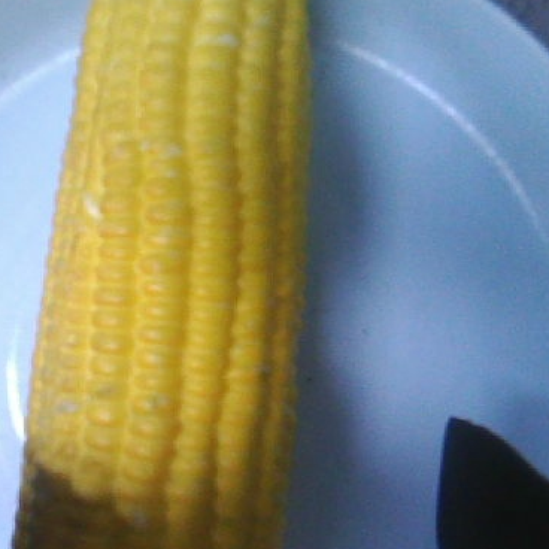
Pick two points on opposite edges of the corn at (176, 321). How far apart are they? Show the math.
Actual span ≈ 4.3 cm
Edge pixels: (42, 310), (297, 332)
Span in the image = √((297 − 42)² + (332 − 310)²) = 256 px
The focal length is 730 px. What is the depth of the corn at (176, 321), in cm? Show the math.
Distance = focal length × actual span ÷ span in the image = 730 × 4.3 ÷ 256 = 12.3 cm
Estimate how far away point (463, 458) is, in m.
0.109
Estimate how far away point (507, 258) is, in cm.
14.9
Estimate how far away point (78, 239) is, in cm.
11.8
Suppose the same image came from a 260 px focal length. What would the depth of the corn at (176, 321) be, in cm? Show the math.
Distance = focal length × actual span ÷ span in the image = 260 × 4.3 ÷ 256 = 4.4 cm
